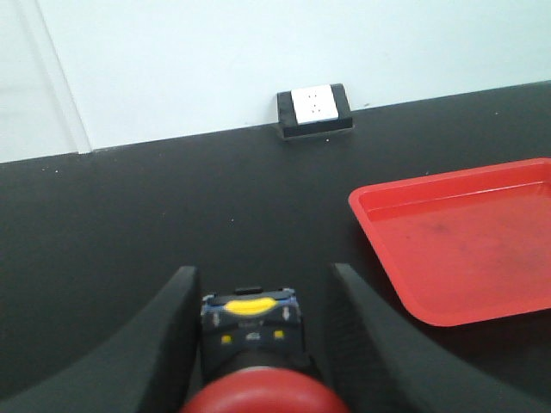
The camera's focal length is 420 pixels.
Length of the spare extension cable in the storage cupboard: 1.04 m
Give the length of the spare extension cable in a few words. 1.04 m
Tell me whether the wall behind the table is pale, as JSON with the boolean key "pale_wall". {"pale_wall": true}
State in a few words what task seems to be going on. tabletop pick-and-place
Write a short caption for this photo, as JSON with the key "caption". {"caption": "A gripper over a dark table with a red tray and a power outlet"}
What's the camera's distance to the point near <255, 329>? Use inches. 4.2 in.
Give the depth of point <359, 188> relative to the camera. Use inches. 24.8 in.
